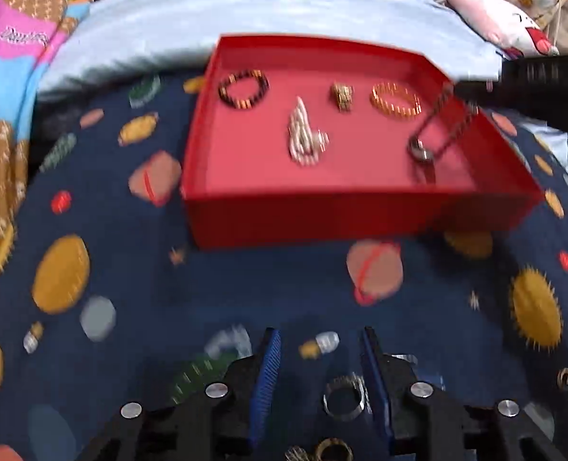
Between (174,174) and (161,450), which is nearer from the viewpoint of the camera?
(161,450)

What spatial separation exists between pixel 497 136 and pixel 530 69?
139 millimetres

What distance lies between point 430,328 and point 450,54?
46.6 cm

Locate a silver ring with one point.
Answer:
(342, 397)

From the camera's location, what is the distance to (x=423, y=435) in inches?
2.12

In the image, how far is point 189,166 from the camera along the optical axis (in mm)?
136

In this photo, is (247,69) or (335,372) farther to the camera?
(247,69)

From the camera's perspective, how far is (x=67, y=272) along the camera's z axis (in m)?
0.153

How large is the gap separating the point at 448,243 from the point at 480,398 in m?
0.107

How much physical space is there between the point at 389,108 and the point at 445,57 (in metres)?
0.219

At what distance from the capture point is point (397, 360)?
86 millimetres

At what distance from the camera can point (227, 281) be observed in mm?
157

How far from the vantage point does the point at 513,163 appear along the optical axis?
18.3cm

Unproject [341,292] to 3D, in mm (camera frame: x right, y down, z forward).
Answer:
(31, 34, 157)

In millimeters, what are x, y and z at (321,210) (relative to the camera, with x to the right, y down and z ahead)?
(19, -10, 146)

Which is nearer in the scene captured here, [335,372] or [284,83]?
[335,372]

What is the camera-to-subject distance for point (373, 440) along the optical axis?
0.111 metres

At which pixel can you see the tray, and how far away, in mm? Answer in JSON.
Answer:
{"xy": [357, 216], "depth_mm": 153}

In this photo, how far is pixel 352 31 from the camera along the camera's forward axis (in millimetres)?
339
